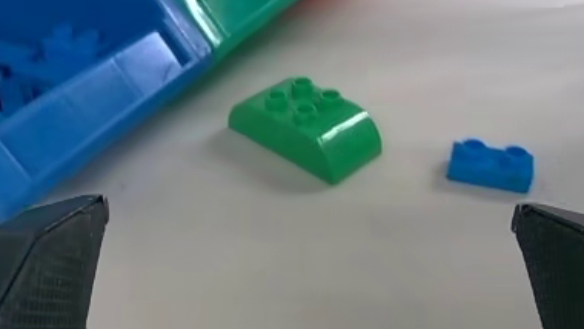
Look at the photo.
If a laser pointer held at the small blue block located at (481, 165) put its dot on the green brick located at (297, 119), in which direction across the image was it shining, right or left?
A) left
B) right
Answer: A)
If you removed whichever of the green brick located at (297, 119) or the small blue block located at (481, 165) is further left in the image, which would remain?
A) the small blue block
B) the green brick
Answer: A)
